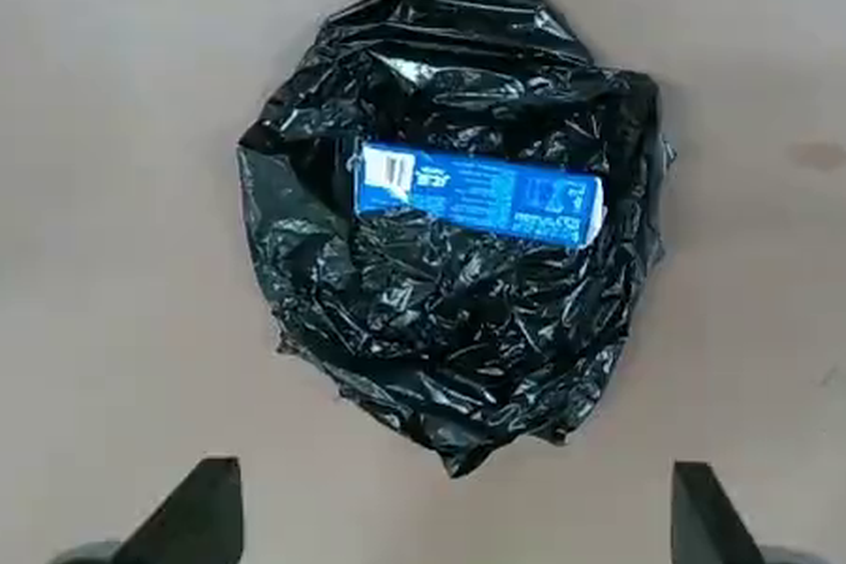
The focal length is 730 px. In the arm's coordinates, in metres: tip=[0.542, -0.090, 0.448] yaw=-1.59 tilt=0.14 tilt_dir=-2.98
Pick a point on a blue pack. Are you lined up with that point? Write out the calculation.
Blue pack: pixel (480, 192)
Where the gripper would land: (482, 164)
Gap right in the image ≈ -0.003 m
Gap up in the image ≈ -0.021 m
Image right, in the arm's axes = (cos(yaw), sin(yaw)) = (cos(-1.59), sin(-1.59)) = (-0.019, -1.000)
Image up, in the arm's axes = (-sin(yaw), cos(yaw)) = (1.000, -0.019)
Move = gap right × image right + gap up × image up = -0.003 × (-0.019, -1.000) + (-0.021) × (1.000, -0.019) = (-0.021, 0.003) m
Goal = tip + move = (0.542, -0.090) + (-0.021, 0.003) = (0.521, -0.087) m
Length of the move = √((-0.021)² + 0.003²) = 0.021 m
Lined up (within 0.02 m)? 0.021 ≥ 0.02, so no
